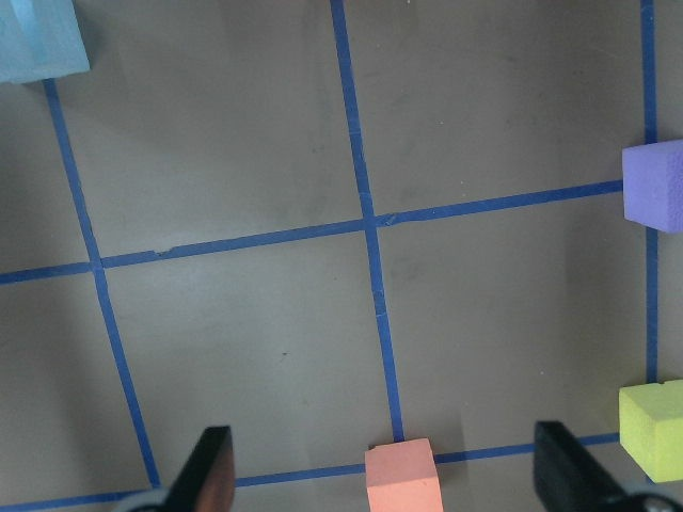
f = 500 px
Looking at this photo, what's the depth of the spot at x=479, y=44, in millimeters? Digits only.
390

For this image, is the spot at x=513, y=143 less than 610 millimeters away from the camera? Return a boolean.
True

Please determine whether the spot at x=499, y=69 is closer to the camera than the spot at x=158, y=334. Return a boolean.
True

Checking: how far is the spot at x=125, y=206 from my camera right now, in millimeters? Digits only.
427

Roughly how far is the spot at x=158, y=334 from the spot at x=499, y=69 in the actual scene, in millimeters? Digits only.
372

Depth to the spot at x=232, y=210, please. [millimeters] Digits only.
426

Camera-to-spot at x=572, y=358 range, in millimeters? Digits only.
451

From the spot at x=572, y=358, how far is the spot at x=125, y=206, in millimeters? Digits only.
419

